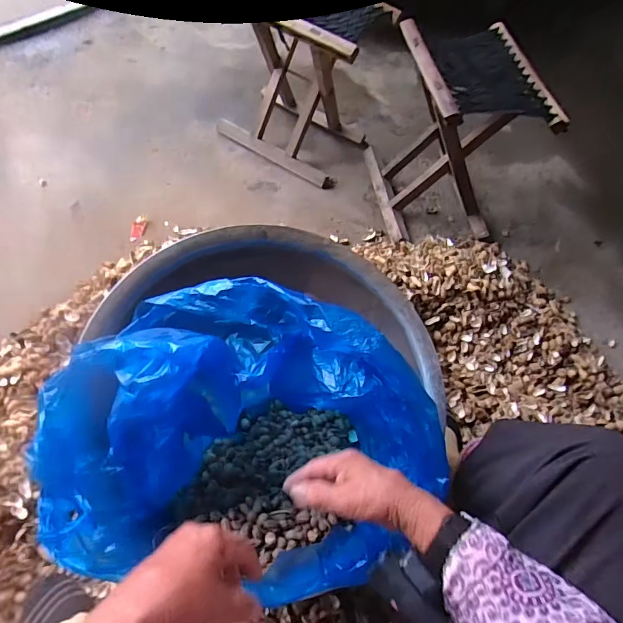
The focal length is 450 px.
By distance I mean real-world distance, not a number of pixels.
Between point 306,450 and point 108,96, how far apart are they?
39.67 inches

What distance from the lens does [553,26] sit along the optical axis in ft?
5.14

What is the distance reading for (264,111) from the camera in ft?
3.44

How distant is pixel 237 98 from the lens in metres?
1.21

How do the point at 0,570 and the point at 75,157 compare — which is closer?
the point at 0,570

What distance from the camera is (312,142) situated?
113.1 centimetres

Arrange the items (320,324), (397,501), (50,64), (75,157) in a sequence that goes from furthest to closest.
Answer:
(50,64) > (75,157) > (320,324) > (397,501)

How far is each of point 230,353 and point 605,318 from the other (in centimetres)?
80.7

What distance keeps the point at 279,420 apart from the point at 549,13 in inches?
69.06

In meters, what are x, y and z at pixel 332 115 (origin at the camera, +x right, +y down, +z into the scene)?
(0.050, -0.463, 1.064)

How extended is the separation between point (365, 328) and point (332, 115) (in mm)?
777

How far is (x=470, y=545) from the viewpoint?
1.190ft

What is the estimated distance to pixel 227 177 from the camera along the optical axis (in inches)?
40.56

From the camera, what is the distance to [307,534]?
0.51 meters

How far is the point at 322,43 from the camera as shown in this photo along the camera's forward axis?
0.82 metres

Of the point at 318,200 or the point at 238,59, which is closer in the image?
the point at 318,200

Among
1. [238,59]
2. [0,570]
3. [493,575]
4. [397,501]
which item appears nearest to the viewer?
[493,575]

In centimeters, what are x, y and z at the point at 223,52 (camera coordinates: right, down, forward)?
(-25.4, -75.0, 130.4)

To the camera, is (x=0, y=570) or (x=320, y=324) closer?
(x=320, y=324)

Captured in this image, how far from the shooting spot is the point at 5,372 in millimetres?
729

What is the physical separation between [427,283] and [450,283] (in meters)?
0.04

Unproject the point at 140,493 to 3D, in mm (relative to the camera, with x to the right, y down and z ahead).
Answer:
(-176, 188, 458)

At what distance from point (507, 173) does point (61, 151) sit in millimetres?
1058
